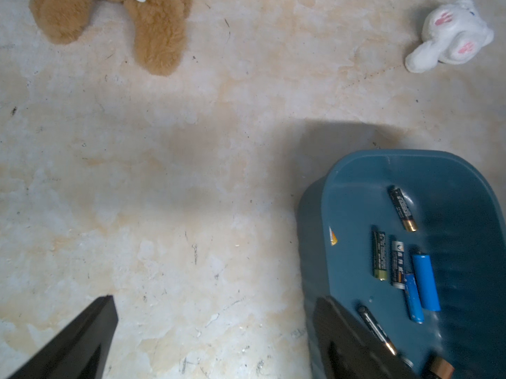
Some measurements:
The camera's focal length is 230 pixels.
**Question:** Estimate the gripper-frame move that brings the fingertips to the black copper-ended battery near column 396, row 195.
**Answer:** 18.6 centimetres right / 4.3 centimetres down / 15.1 centimetres forward

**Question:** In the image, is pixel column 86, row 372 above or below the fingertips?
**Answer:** below

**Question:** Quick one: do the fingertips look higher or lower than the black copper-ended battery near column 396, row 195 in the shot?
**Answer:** lower

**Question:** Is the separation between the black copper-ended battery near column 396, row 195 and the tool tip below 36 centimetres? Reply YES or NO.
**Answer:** YES

